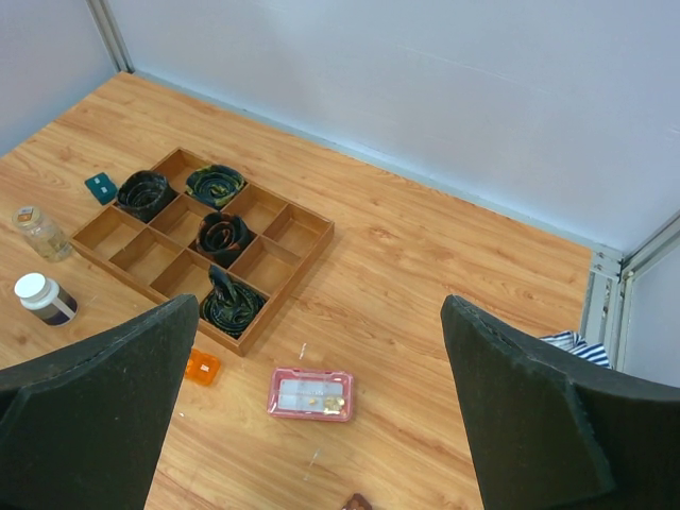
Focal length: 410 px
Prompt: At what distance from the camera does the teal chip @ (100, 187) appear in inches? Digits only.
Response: 29.5

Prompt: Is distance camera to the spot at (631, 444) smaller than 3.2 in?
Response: Yes.

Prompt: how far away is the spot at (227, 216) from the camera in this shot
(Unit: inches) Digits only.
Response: 26.4

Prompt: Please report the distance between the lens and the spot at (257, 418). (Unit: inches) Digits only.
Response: 22.2

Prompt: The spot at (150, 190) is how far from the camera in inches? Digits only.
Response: 28.2

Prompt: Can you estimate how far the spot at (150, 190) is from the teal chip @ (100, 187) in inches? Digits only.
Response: 4.4

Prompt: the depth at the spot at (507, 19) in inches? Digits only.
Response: 22.4

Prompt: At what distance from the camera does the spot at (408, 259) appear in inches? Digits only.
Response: 28.3

